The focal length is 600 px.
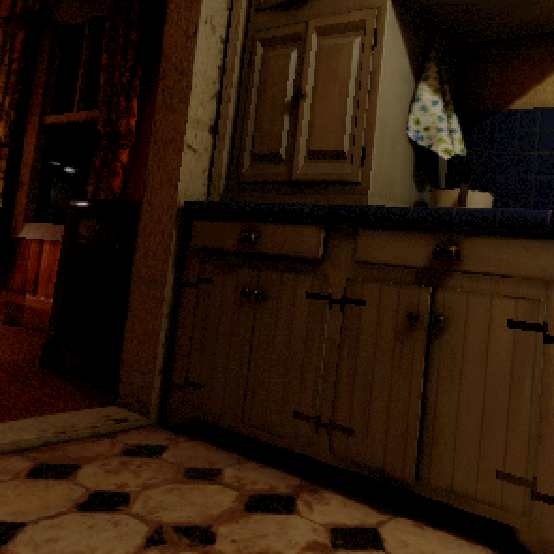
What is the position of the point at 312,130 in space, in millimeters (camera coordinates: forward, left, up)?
(2059, -131, 512)

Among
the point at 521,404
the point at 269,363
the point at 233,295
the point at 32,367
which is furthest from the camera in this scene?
the point at 32,367

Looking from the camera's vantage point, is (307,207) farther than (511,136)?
No

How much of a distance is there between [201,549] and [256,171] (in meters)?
1.29

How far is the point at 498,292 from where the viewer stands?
1.42m

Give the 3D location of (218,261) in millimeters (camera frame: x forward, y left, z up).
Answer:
(2168, 181, 62)

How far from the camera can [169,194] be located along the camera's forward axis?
2.34 m

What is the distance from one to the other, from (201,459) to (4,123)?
354cm

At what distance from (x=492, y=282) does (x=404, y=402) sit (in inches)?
15.6

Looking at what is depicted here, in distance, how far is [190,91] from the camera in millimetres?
2294

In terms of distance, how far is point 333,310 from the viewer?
5.88ft

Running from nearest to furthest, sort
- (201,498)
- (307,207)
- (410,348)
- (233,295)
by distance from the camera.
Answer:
1. (410,348)
2. (201,498)
3. (307,207)
4. (233,295)

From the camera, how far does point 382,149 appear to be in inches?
75.7

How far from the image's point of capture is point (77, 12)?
14.3 ft

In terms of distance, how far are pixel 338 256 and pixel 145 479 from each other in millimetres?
809

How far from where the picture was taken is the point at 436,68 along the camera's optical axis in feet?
6.61

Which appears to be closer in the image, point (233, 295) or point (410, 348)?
point (410, 348)

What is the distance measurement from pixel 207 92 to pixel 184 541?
1.56 metres

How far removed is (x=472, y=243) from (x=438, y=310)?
199mm

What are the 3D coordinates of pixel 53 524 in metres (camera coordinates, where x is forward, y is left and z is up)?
(1.55, 0.47, -0.54)

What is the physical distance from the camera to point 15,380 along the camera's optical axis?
9.76 ft

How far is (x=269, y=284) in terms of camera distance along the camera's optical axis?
198 cm

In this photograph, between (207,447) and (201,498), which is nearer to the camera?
(201,498)
